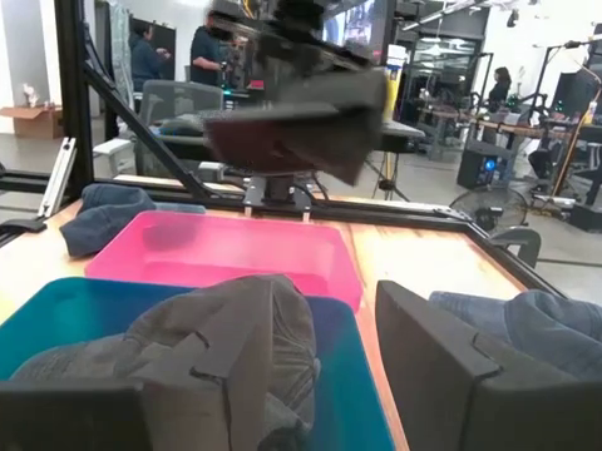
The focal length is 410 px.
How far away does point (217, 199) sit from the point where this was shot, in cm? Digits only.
78.0
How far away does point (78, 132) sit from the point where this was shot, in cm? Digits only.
71.3
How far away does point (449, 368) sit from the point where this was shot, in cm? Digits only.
6.8
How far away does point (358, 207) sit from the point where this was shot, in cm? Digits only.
84.8
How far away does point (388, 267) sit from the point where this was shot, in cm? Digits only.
61.8
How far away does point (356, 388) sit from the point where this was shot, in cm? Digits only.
30.6
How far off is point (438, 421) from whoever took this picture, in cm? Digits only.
7.3
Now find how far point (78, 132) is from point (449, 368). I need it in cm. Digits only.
79.5
